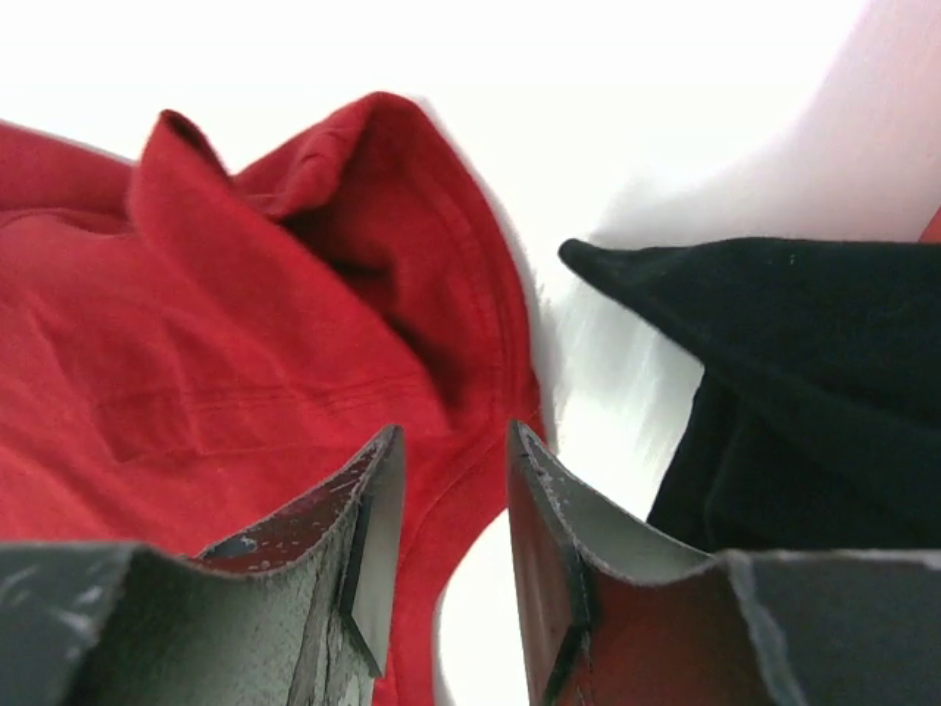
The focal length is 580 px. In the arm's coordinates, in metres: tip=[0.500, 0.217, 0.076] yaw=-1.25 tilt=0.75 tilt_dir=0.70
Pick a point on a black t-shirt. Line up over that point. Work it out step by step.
Black t-shirt: pixel (794, 383)
Spot straight below the gripper: (501, 395)
Offset right in the image ≈ 0.078 m
Offset up in the image ≈ 0.019 m
Image right, in the arm's axes = (cos(yaw), sin(yaw)) = (cos(-1.25), sin(-1.25)) = (0.315, -0.949)
Image up, in the arm's axes = (-sin(yaw), cos(yaw)) = (0.949, 0.315)
Move = offset right · image right + offset up · image up = 0.078 · (0.315, -0.949) + 0.019 · (0.949, 0.315) = (0.043, -0.068) m
Target = tip + move = (0.500, 0.217) + (0.043, -0.068) = (0.543, 0.149) m
Distance to move = √(0.043² + (-0.068)²) = 0.080 m
Already lined up (within 0.02 m)? 0.080 ≥ 0.02, so no
